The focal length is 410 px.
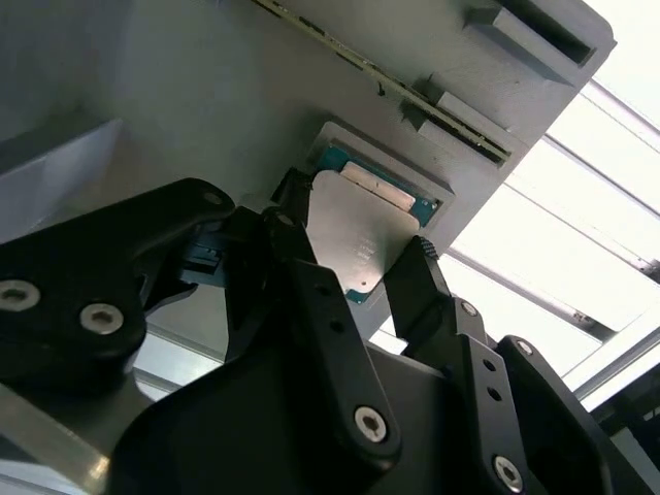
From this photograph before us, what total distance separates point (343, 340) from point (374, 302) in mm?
100

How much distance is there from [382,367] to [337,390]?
0.023m

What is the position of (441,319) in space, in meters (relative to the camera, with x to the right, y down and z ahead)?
(0.033, 0.022, 0.120)

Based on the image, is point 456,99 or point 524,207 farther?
point 524,207

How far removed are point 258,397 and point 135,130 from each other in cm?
12.7

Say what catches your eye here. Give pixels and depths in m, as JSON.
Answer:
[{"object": "cpu", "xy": [361, 221], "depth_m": 0.152}]

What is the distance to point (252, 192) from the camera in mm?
167

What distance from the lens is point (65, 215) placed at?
0.173m

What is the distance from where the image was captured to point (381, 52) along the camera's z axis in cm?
14.0

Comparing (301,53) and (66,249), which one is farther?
(301,53)

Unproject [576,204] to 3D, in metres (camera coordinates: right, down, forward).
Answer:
(0.107, -0.017, 0.175)

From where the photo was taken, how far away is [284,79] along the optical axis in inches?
5.71

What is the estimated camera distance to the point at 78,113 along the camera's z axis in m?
0.152

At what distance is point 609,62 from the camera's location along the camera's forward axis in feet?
0.479

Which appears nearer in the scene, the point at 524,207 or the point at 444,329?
the point at 444,329

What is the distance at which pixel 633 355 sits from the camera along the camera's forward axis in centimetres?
21.6

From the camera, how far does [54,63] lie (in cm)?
14.3

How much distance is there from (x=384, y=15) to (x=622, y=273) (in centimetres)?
16.1
